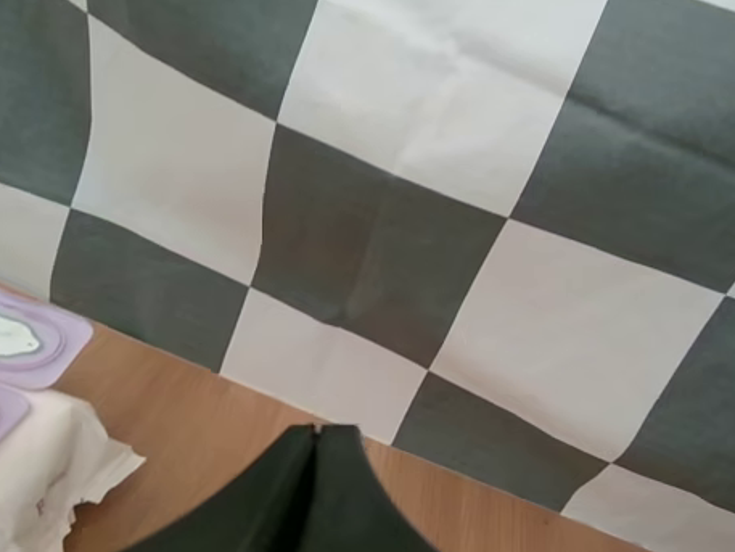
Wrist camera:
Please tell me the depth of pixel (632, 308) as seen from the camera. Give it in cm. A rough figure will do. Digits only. 42
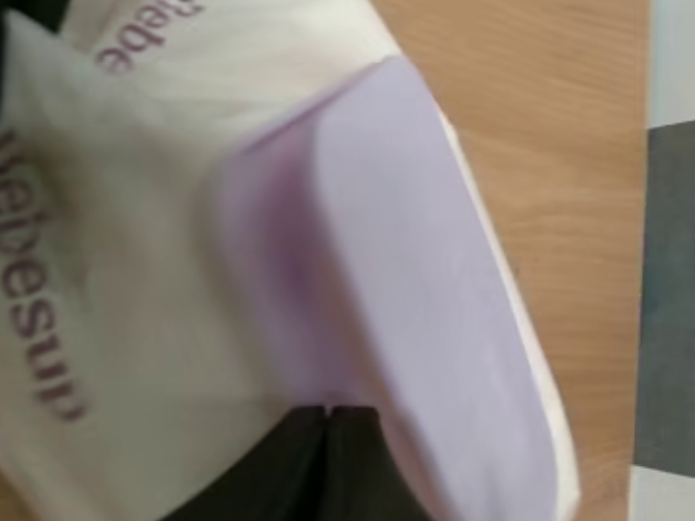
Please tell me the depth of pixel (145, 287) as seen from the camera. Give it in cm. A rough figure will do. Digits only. 12
